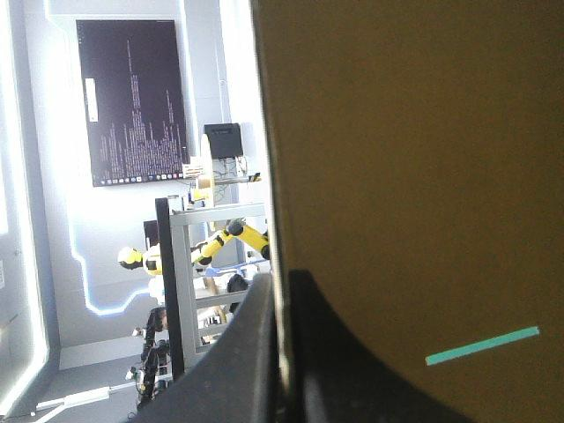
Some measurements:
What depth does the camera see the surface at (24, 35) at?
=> 199 in
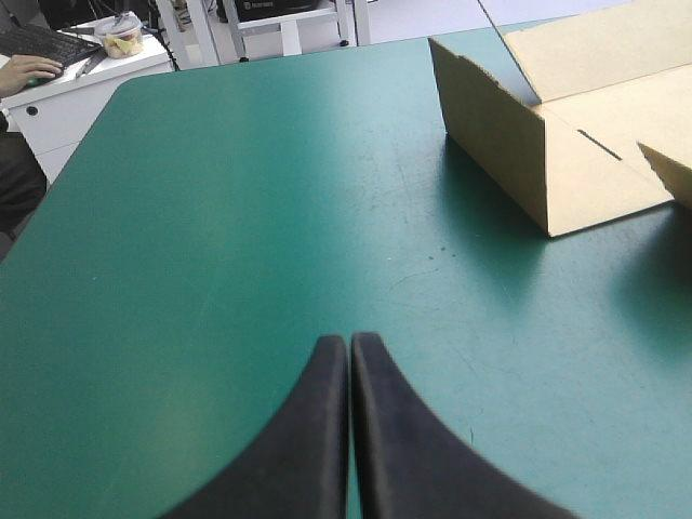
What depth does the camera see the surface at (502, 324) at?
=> 13 in
